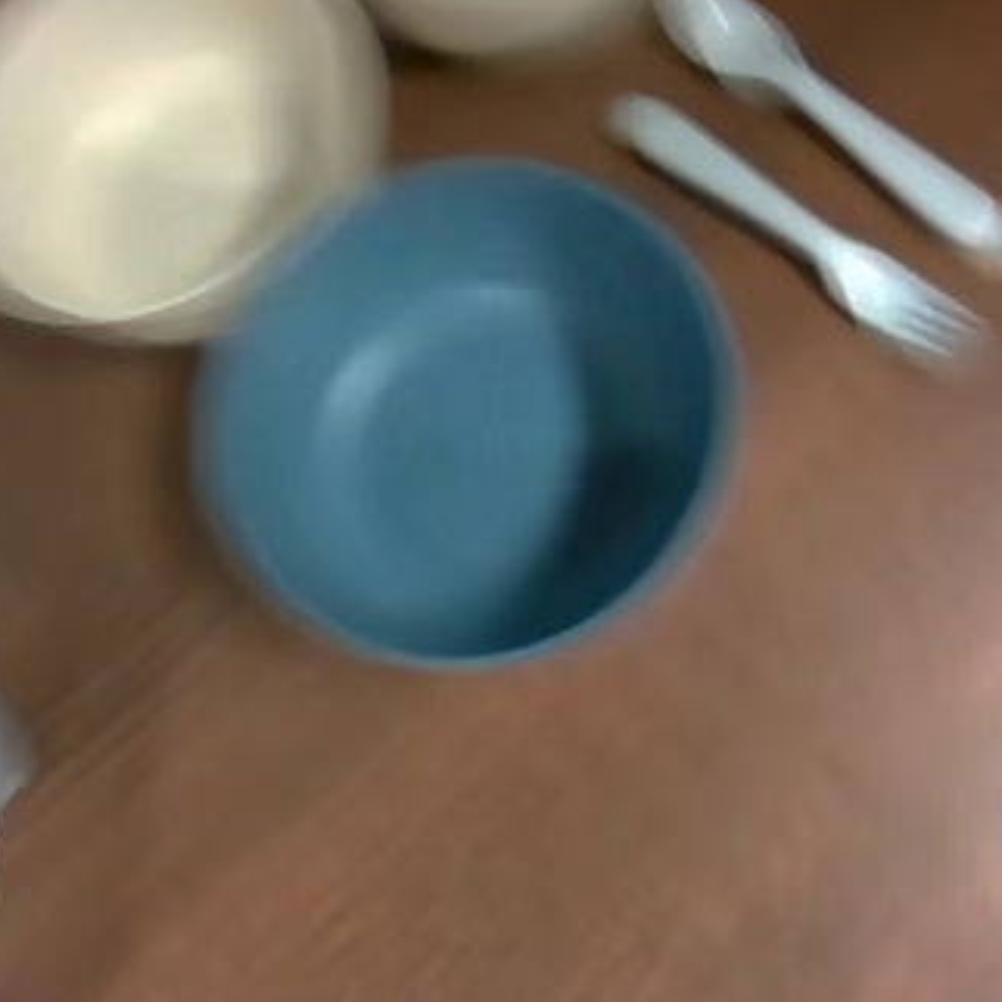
**Give me the depth of the white spoon. Give it in meters.**
Approximately 0.390 m.

**Give me the depth of the white plastic fork at <897, 306>. Give it in meters.**
Approximately 0.357 m.

**Give me the depth of the blue bowl. Give it in meters.**
Approximately 0.372 m.

